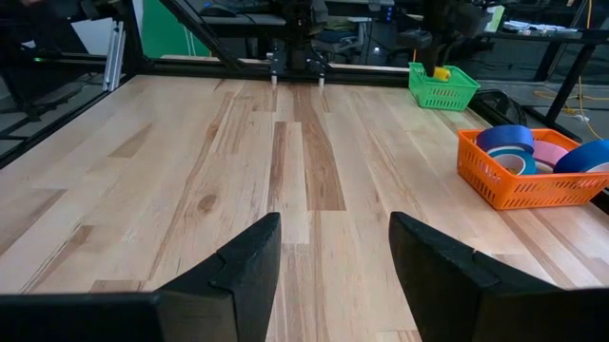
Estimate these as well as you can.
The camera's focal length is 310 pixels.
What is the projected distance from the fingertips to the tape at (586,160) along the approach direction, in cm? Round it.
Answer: 22 centimeters
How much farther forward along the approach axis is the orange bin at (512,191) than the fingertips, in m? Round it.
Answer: 0.21 meters
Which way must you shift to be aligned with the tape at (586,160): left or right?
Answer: right
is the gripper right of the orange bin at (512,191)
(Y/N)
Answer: N
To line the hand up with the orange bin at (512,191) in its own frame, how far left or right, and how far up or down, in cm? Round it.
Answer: 21 centimeters to the right and 8 centimeters down
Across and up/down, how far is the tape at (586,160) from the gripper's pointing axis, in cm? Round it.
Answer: 29 centimeters to the right and 5 centimeters down
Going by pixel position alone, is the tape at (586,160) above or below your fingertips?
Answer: above
